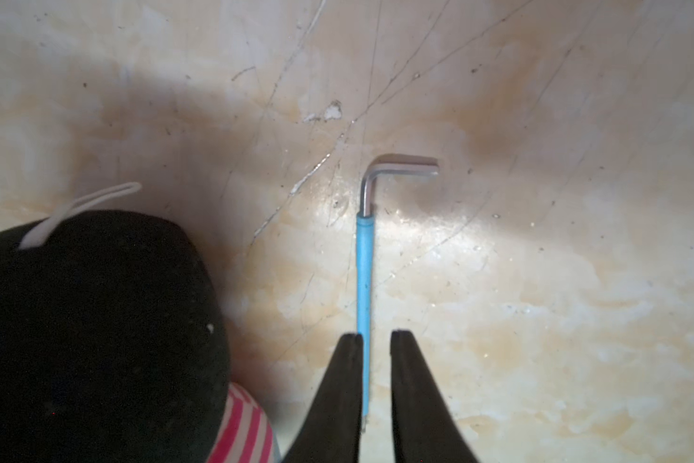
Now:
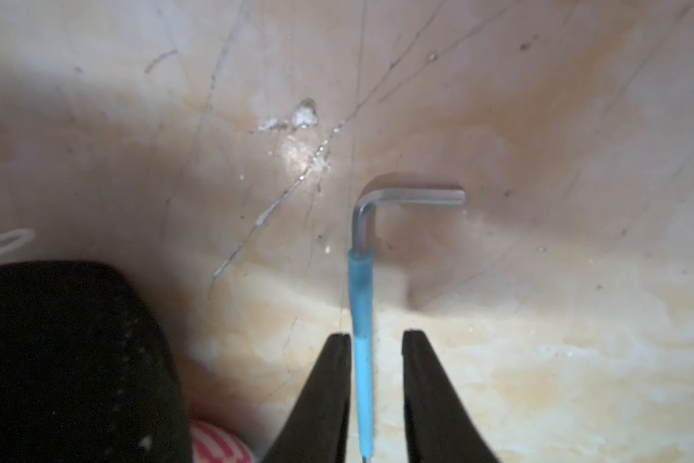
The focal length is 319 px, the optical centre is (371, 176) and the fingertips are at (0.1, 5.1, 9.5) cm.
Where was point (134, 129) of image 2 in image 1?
[216, 118]
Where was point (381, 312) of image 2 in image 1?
[379, 269]
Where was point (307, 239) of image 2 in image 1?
[327, 205]
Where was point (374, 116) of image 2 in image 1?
[378, 113]
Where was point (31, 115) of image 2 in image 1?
[148, 107]
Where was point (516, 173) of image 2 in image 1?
[474, 156]
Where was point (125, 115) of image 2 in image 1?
[212, 109]
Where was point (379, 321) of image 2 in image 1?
[377, 277]
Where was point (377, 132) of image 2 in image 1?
[380, 124]
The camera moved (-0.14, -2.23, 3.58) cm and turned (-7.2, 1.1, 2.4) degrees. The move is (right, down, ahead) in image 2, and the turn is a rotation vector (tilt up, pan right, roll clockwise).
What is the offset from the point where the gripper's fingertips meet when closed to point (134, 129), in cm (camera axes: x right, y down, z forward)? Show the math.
Match in image 1: (216, 118)
Lens distortion: small
Corrected for the turn = (216, 118) rotated by (7.2, -1.1, -2.4) degrees = (200, 82)
Parallax in x = 200 − 134 = 66 px
Pixels from centre = 200 − 371 = -171 px
Depth = (focal length × move right − pixels from centre × move ahead) / parallax = (319 × (-0.14) − (-171) × 3.58) / 66 = (-44.66 − (-612.18)) / 66 = 567.52 / 66 = 8.6 cm
Right of the camera = (x − centre x) × depth / focal length = (134 − 371) × 8.6 / 319 = -6.4 cm
Down from the camera = (y − centre y) × depth / focal length = (129 − 176) × 8.6 / 319 = -1.3 cm
From the fingertips = (right, down, depth) − fingertips = (-6.4, -1.3, 8.6) − (0.1, 5.1, 9.5) = (-6.5, -6.4, -0.9) cm
Between the fingers? no
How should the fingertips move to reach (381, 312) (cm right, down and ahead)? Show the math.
Match in image 1: (379, 269)
Lens distortion: small
Corrected for the turn = (379, 269) rotated by (7.2, -1.1, -2.4) degrees = (376, 227)
Parallax in y = 227 − 312 = -85 px
Pixels from centre = 227 − 176 = 51 px
Depth = (focal length × move down − pixels from centre × move ahead) / parallax = (319 × (-2.23) − 51 × 3.58) / (-85) = (-711.37 − 182.58) / (-85) = -893.95 / (-85) = 10.5 cm
Right of the camera ≈ 0.3 cm
Down from the camera ≈ 4.2 cm
From the fingertips = (right, down, depth) − fingertips = (0.3, 4.2, 10.5) − (0.1, 5.1, 9.5) = (0.2, -0.9, 1.0) cm
Between the fingers? maybe
